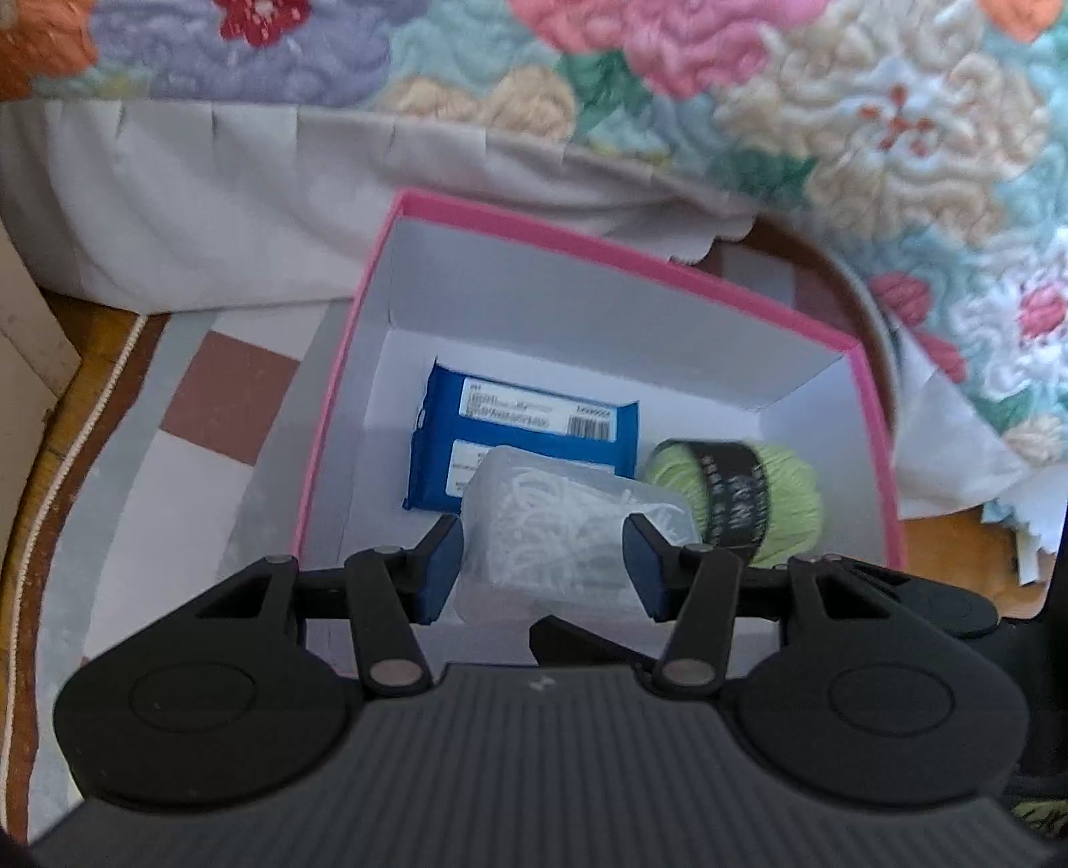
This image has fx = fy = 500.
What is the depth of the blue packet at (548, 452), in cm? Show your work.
Physical size ≈ 12.1 cm
Edge pixels: (413, 434), (635, 464)
Size in the image = √((635 - 413)² + (464 - 434)²) = 224 px
Depth = focal length · physical size / size in the image = 500 · 12.1 / 224 = 27.0 cm
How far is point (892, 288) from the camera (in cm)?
23.8
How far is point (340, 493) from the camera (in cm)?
19.9
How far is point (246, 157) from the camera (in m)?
0.193
